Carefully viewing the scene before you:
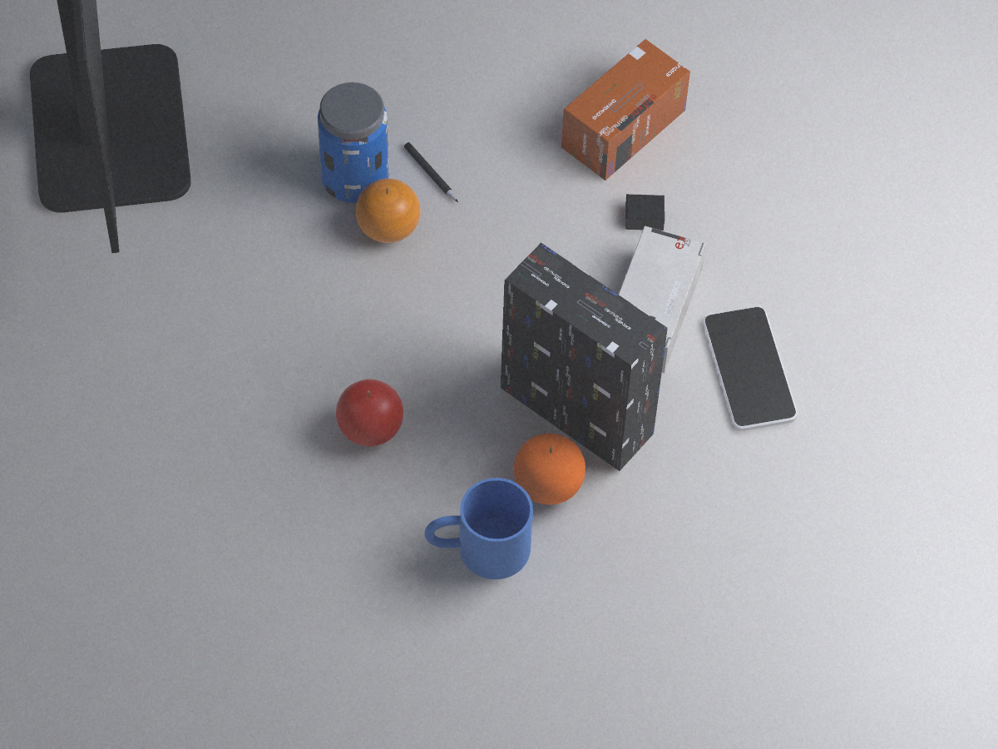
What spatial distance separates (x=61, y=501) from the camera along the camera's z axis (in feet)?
9.373

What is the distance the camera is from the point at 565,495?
2.828 metres

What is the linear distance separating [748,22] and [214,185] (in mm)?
660

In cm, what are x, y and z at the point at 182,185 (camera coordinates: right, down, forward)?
(-35.4, -21.2, 306.1)

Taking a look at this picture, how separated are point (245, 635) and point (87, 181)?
0.593 meters

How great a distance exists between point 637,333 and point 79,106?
0.717m

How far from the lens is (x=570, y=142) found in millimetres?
3086

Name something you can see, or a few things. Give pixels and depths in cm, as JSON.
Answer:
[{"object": "box", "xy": [581, 356], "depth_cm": 276.5}]

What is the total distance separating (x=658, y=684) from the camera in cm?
275.9

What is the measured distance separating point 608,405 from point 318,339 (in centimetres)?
35.7

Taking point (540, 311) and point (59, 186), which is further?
point (59, 186)

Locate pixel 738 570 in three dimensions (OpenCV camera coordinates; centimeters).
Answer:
(24.7, 20.3, 282.9)

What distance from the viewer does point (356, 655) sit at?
277.0cm

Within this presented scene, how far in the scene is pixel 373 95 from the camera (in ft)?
9.769

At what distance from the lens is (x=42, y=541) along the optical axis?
111.48 inches

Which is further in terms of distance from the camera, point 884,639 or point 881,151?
point 881,151

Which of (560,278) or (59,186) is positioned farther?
(59,186)

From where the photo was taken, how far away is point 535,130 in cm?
312.3
